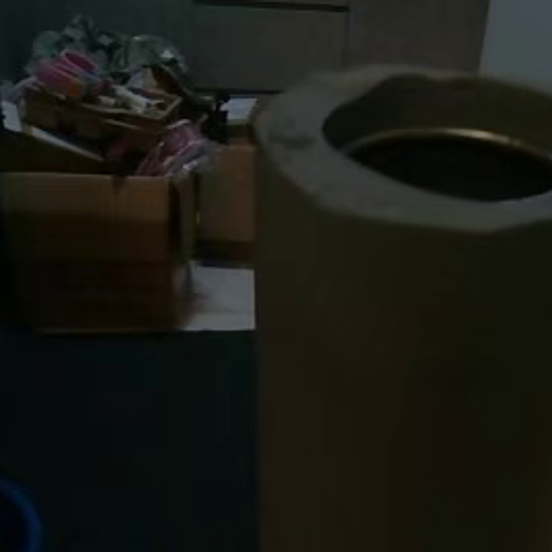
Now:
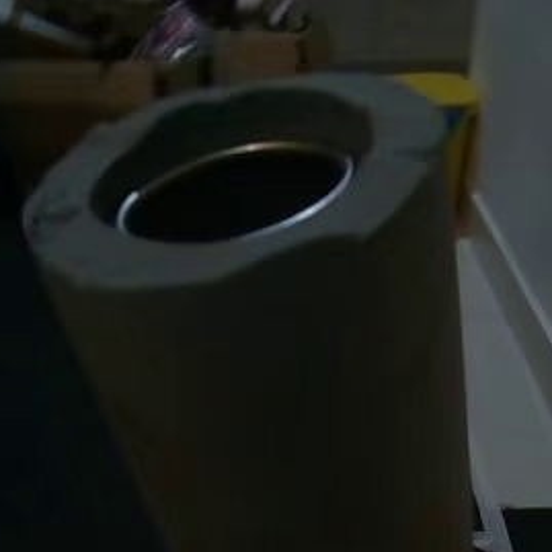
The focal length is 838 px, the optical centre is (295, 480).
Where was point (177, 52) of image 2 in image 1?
[184, 167]
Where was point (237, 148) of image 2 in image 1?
moved
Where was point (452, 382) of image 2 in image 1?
on the gripper
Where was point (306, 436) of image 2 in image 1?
moved
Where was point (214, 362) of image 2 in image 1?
on the gripper
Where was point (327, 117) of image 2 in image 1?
on the gripper
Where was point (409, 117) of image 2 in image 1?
on the gripper
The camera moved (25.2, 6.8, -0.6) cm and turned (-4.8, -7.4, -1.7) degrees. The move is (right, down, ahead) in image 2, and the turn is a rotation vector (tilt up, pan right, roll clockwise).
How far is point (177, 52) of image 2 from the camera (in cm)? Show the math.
In image 1: (184, 167)
Lens distortion: small
Corrected for the turn = (184, 167) rotated by (4.8, 7.4, 1.7) degrees = (302, 85)
Disparity in x = 302 - 177 = 125 px
Pixels from centre = 302 - 295 = 7 px
Depth = (focal length * move right - pixels from centre * move ahead) / disparity = (838 * 25.2 - 7 * (-0.6)) / 125 = (21117.6 - (-4.2)) / 125 = 21121.8 / 125 = 169.0 cm
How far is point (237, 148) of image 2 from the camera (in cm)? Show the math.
In image 1: it moved, so can't triangulate
Depth ≈ 7.0 cm
